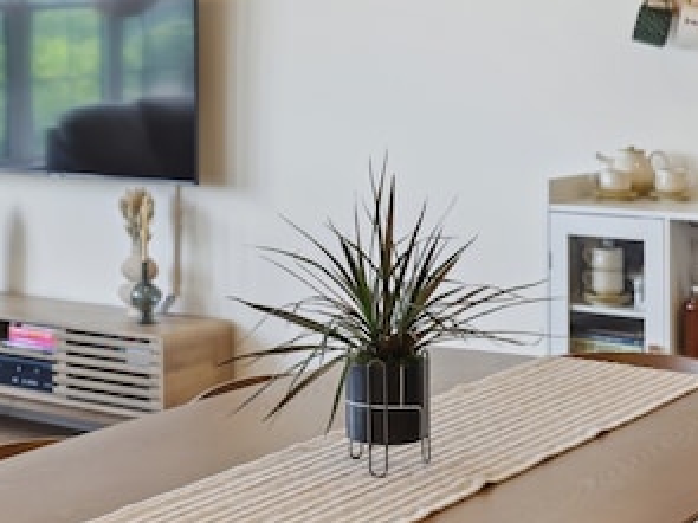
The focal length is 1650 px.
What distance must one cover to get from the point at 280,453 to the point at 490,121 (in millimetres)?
2383

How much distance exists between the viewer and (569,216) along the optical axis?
394 cm

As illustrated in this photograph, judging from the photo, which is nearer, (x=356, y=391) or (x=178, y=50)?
(x=356, y=391)

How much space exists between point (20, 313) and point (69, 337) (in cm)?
26

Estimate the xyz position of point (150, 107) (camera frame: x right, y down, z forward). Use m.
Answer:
(-0.62, -0.48, 5.11)

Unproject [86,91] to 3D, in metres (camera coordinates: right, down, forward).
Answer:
(-0.84, -0.54, 5.26)

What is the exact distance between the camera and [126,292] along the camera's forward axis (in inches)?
203

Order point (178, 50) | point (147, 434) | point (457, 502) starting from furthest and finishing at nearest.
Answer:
point (178, 50)
point (147, 434)
point (457, 502)

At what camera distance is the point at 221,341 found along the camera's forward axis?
5109 mm

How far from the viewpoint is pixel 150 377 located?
490 centimetres

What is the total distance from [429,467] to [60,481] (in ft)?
1.59

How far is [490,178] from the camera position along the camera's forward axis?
178 inches

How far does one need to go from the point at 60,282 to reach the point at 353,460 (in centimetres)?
349

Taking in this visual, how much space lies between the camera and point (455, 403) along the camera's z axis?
2.58 m

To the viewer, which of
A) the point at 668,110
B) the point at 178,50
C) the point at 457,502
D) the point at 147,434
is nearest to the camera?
the point at 457,502

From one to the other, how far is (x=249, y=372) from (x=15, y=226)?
1.12 meters

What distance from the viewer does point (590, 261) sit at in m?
3.98

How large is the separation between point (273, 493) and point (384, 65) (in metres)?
2.78

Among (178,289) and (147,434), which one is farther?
(178,289)

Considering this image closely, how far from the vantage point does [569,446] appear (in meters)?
2.29

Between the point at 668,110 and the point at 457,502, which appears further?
the point at 668,110

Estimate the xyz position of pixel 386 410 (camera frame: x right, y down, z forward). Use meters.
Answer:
(0.05, 0.19, 2.13)

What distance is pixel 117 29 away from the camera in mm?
5139
